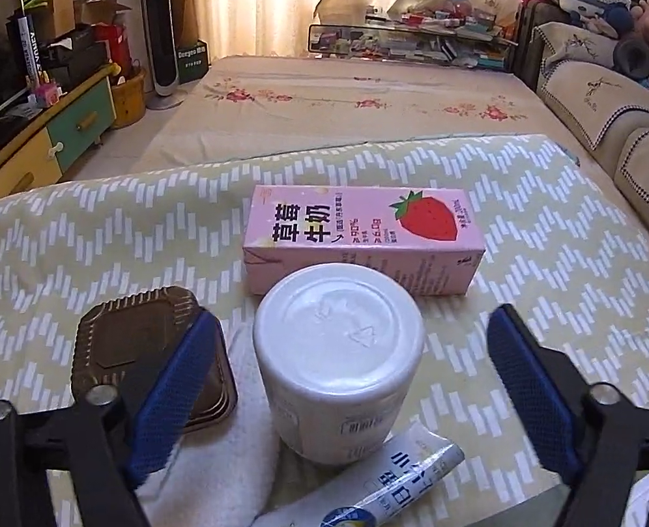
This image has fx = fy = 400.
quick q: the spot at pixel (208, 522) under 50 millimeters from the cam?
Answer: No
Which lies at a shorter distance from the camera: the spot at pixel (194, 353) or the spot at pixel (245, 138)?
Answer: The spot at pixel (194, 353)
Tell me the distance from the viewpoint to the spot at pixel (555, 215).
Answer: 249 millimeters
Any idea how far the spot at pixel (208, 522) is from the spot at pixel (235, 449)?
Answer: 32 millimeters
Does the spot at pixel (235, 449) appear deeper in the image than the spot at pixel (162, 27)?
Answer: No
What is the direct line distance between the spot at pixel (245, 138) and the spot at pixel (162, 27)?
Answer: 1054 millimeters
